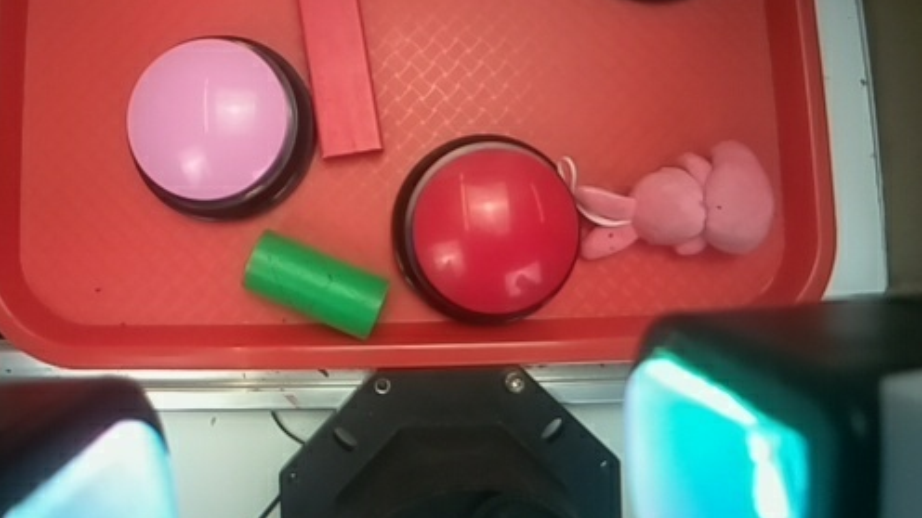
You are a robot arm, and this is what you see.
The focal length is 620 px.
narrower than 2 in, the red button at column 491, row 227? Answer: no
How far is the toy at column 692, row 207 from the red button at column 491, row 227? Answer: 9.5 cm
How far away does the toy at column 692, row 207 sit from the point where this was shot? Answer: 27.5 cm
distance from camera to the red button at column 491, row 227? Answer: 26.3 cm
